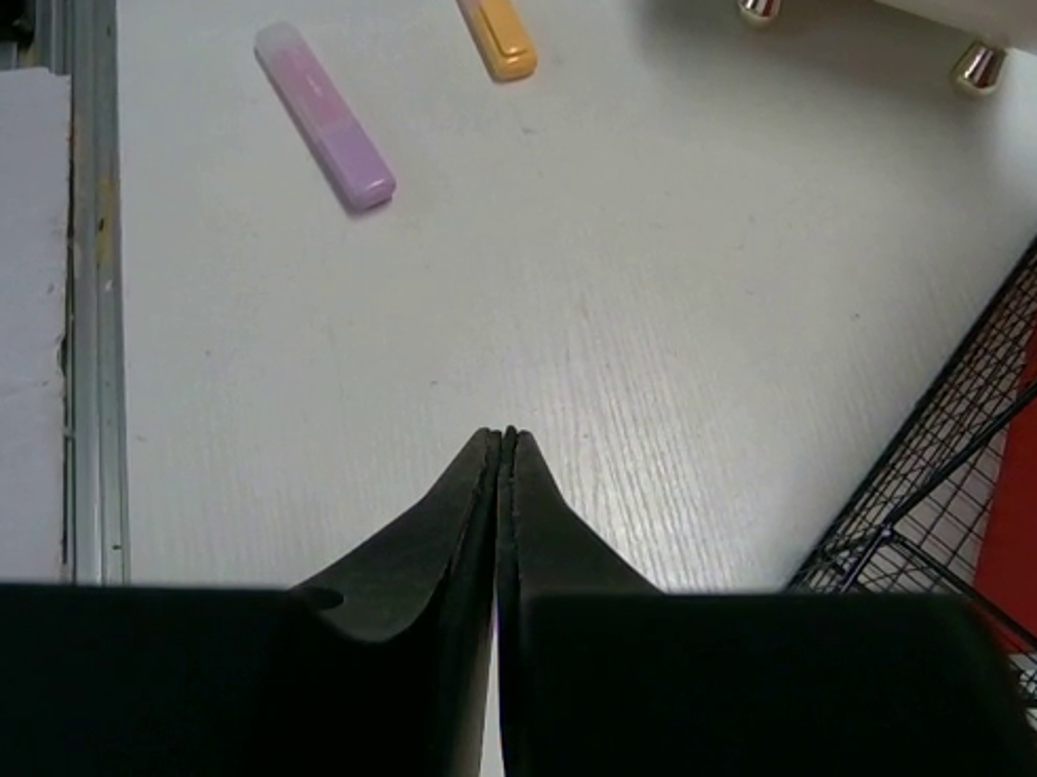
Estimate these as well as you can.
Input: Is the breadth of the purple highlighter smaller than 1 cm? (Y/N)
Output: N
